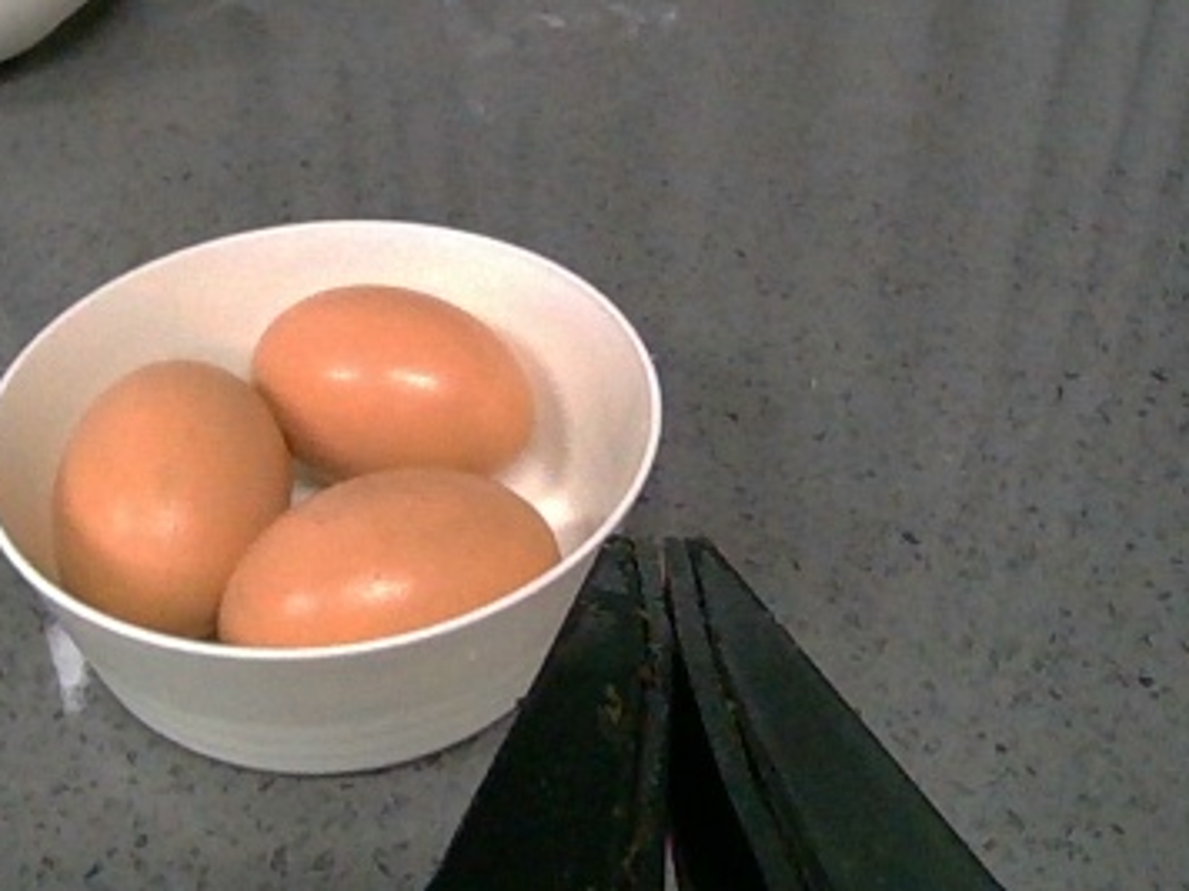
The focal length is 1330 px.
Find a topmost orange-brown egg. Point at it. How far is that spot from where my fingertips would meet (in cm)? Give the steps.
Where the fingertips would meet: at (621, 575), depth: about 10.0 cm
Topmost orange-brown egg: at (375, 375), depth: about 25.0 cm
Forward = object depth - fingertip depth = 25.0 - 10.0 = 15.0 cm
Right of the fingertips: about -3.4 cm
Down from the fingertips: about -0.4 cm
Total distance = sqrt(forward^2 + right^2 + down^2) = sqrt(15.0^2 + (-3.4)^2 + (-0.4)^2) = 15.4 cm
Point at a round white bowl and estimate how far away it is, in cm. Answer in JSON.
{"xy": [349, 709], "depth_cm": 19.7}
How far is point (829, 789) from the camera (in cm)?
7.2
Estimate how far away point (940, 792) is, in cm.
21.8
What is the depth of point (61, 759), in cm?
22.4
